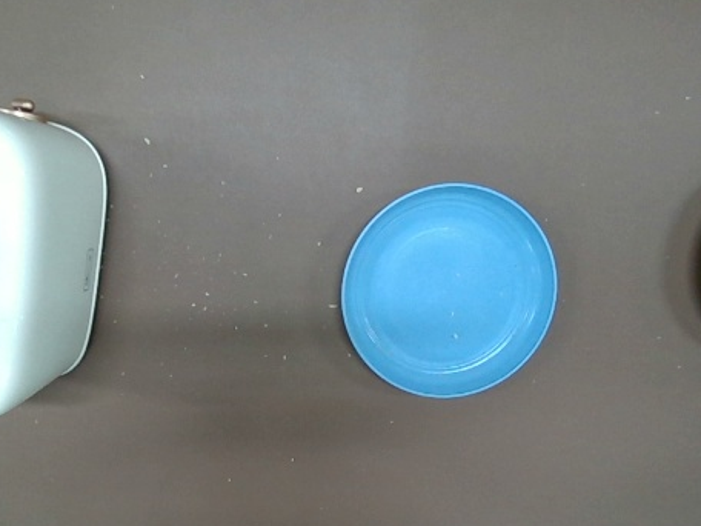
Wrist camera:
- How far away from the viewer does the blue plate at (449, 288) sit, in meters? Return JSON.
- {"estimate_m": 0.563}
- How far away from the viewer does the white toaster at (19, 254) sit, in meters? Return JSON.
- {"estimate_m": 0.399}
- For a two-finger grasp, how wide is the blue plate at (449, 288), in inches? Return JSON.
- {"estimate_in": 7.9}
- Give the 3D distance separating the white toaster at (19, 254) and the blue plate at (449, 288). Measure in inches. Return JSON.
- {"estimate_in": 14.5}
